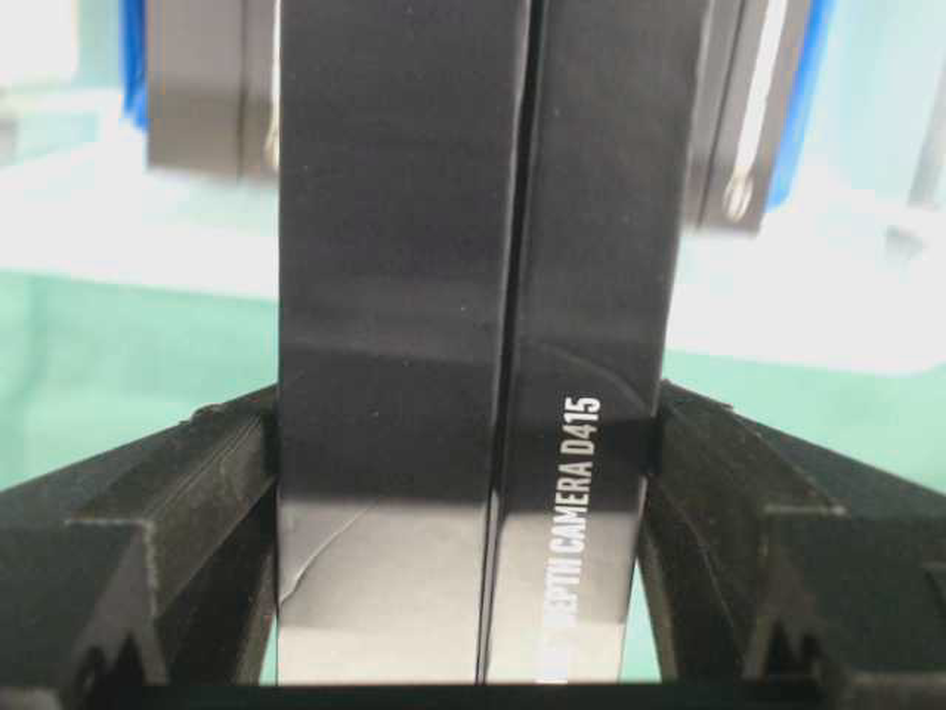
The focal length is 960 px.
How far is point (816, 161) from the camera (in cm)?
40.2
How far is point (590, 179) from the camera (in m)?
0.11
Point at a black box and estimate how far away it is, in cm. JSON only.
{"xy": [402, 89], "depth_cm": 10.5}
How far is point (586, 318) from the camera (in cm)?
11.5
